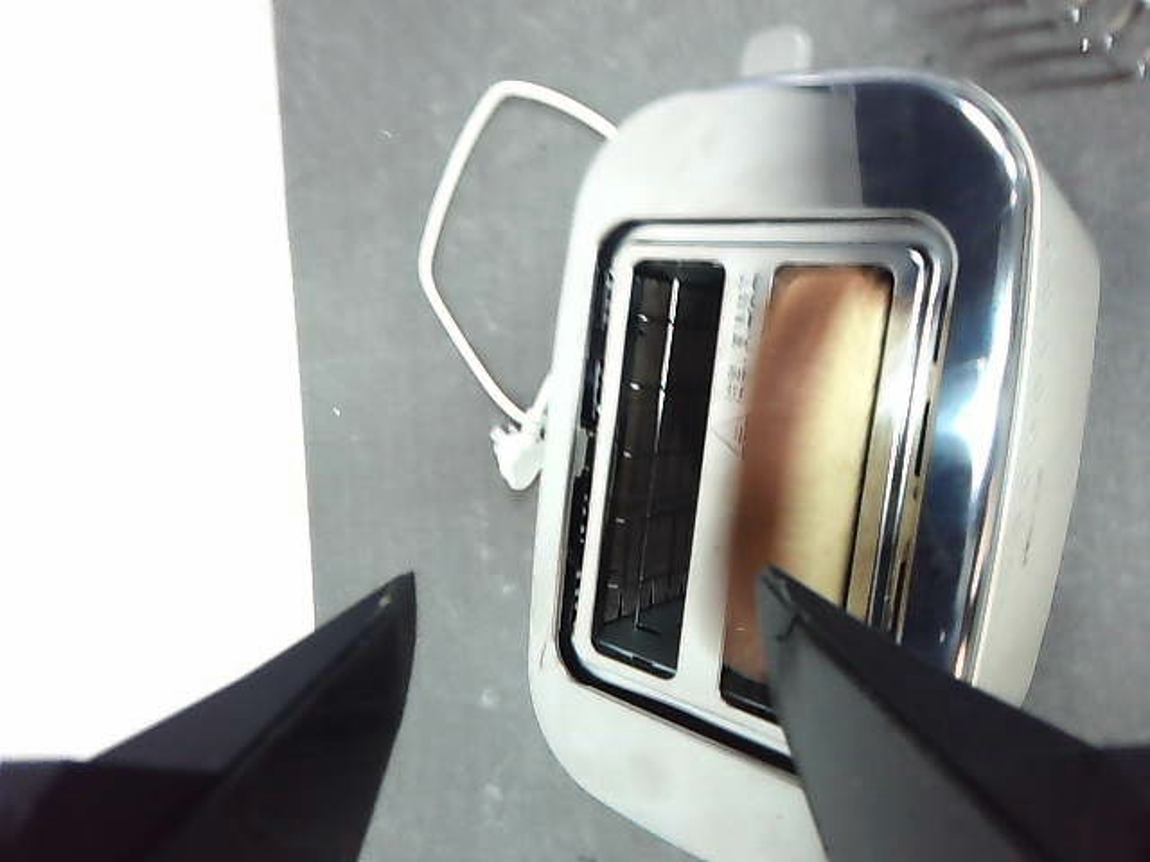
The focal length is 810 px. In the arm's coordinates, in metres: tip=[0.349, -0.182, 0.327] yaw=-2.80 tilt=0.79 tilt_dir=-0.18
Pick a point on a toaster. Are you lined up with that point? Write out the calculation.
Toaster: at (620, 771)
Spot straight below the gripper: (885, 527)
Offset right in the picture ≈ -0.093 m
Offset up in the picture ≈ -0.090 m
Picture right, in the arm's axes = (cos(yaw), sin(yaw)) = (cos(-2.80), sin(-2.80)) = (-0.942, -0.335)
Picture up, in the arm's axes = (-sin(yaw), cos(yaw)) = (0.335, -0.942)
Move = offset right × picture right + offset up × picture up = -0.093 × (-0.942, -0.335) + (-0.090) × (0.335, -0.942) = (0.057, 0.116) m
Goal = tip + move = (0.349, -0.182) + (0.057, 0.116) = (0.406, -0.066) m
Length of the move = √(0.057² + 0.116²) = 0.129 m
Lined up (within 0.02 m)? 0.129 ≥ 0.02, so no
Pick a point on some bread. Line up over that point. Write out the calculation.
Bread: at (809, 421)
Spot straight below the gripper: (885, 527)
Offset right in the picture ≈ -0.021 m
Offset up in the picture ≈ 0.030 m
Picture right, in the arm's axes = (cos(yaw), sin(yaw)) = (cos(-2.80), sin(-2.80)) = (-0.942, -0.335)
Picture up, in the arm's axes = (-sin(yaw), cos(yaw)) = (0.335, -0.942)
Move = offset right × picture right + offset up × picture up = -0.021 × (-0.942, -0.335) + 0.030 × (0.335, -0.942) = (0.030, -0.021) m
Goal = tip + move = (0.349, -0.182) + (0.030, -0.021) = (0.379, -0.203) m
Length of the move = √(0.030² + (-0.021)²) = 0.037 m
Lined up before the move (within 0.02 m)? 0.037 ≥ 0.02, so no
